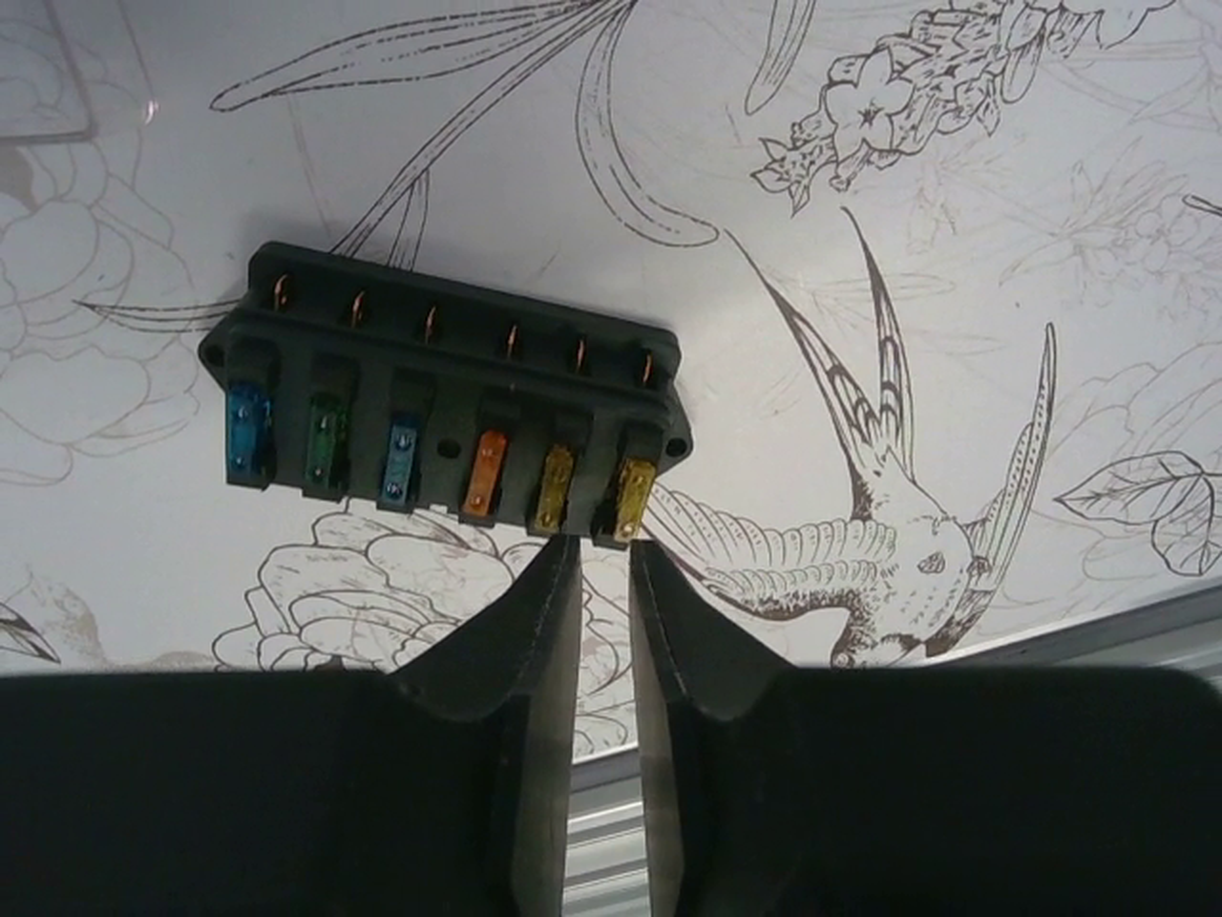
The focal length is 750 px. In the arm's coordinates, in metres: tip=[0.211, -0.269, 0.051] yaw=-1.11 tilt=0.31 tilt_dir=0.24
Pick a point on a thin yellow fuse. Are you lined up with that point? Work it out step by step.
Thin yellow fuse: pixel (638, 472)
Going straight down, the gripper lands at: (578, 504)
Error right in the picture ~ 0.013 m
Error up in the picture ~ 0.008 m
Picture right, in the arm's axes = (cos(yaw), sin(yaw)) = (cos(-1.11), sin(-1.11)) = (0.445, -0.896)
Picture up, in the arm's axes = (-sin(yaw), cos(yaw)) = (0.896, 0.445)
Move = error right * picture right + error up * picture up = 0.013 * (0.445, -0.896) + 0.008 * (0.896, 0.445) = (0.013, -0.008) m
Target = tip + move = (0.211, -0.269) + (0.013, -0.008) = (0.224, -0.277) m
Distance to move = sqrt(0.013**2 + (-0.008)**2) = 0.015 m
Lined up (within 0.02 m)? 0.015 < 0.02, so yes
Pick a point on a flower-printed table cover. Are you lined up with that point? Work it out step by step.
Flower-printed table cover: pixel (919, 228)
Going straight down, the gripper lands at: (578, 504)
Error right in the picture ~ 0.078 m
Error up in the picture ~ 0.049 m
Picture right, in the arm's axes = (cos(yaw), sin(yaw)) = (cos(-1.11), sin(-1.11)) = (0.445, -0.896)
Picture up, in the arm's axes = (-sin(yaw), cos(yaw)) = (0.896, 0.445)
Move = error right * picture right + error up * picture up = 0.078 * (0.445, -0.896) + 0.049 * (0.896, 0.445) = (0.079, -0.048) m
Target = tip + move = (0.211, -0.269) + (0.079, -0.048) = (0.290, -0.317) m
Distance to move = sqrt(0.079**2 + (-0.048)**2) = 0.092 m
Lined up (within 0.02 m)? 0.092 >= 0.02, so no
